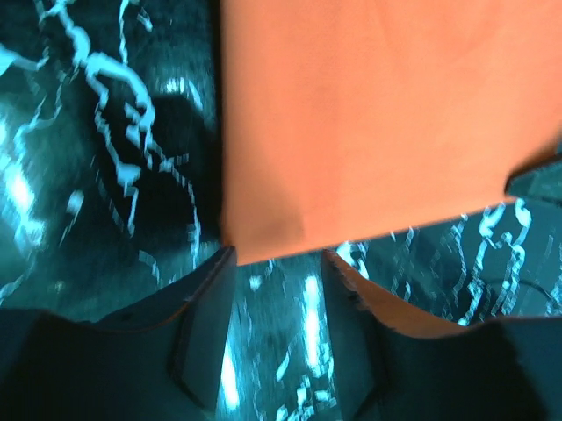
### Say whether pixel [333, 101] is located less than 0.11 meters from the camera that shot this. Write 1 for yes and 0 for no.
0

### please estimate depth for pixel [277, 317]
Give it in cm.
19.5 centimeters

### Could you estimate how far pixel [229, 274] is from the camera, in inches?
5.4 inches

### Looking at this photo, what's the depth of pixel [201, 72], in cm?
12.7 centimeters

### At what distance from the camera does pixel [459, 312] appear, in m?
0.290 meters

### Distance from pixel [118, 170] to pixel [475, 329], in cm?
12.5 centimeters

